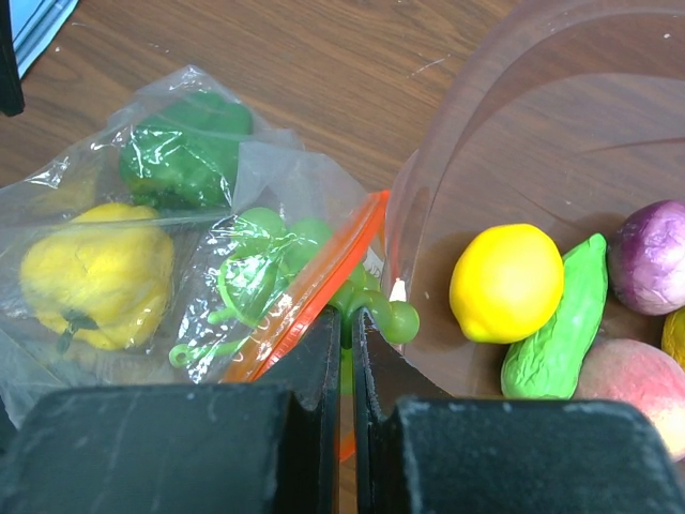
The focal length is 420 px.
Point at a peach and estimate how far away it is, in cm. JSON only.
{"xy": [642, 379], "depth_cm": 24.7}
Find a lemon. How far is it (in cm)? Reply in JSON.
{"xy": [505, 281], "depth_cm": 25.0}
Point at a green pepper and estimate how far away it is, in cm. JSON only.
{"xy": [183, 150], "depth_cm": 23.9}
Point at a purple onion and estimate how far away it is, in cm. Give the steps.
Location: (652, 258)
Edges: (646, 206), (646, 314)
Size in the image = 314 - 206 = 108 px
Real size ≈ 7.3 cm
Distance from the camera = focal length × real size / size in the image = 420 × 7.3 / 108 = 28.4 cm
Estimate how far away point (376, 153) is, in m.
0.332
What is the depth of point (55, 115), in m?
0.322
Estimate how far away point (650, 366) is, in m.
0.251
